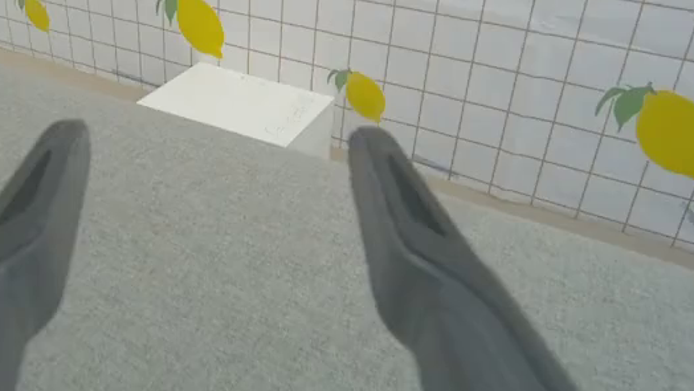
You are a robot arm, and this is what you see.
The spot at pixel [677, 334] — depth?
0.271 m
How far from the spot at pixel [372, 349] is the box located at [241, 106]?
0.639 m
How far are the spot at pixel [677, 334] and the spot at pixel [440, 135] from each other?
0.591 m
